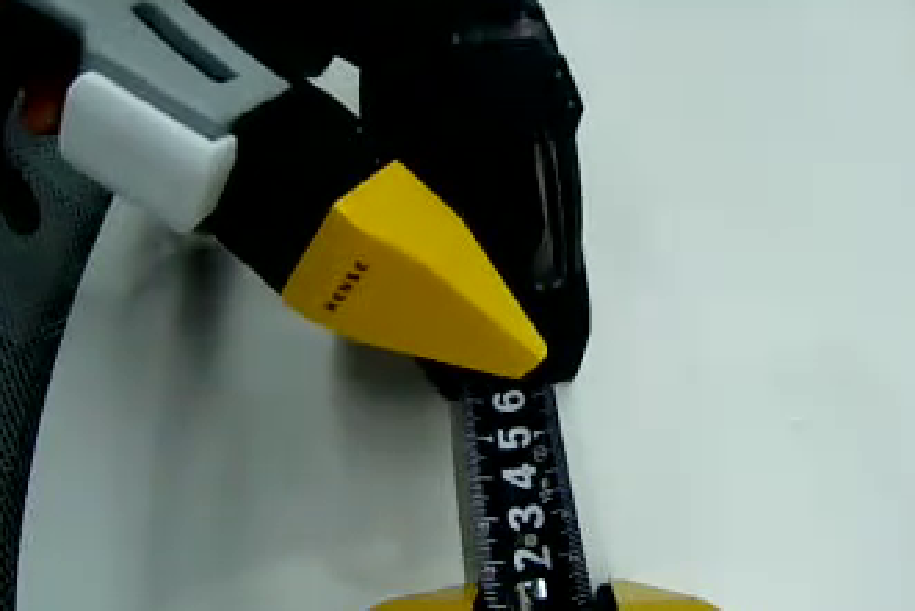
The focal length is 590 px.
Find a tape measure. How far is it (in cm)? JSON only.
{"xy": [518, 504], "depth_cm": 12.1}
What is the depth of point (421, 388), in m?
0.157
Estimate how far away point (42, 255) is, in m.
0.191
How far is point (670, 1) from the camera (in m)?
0.280
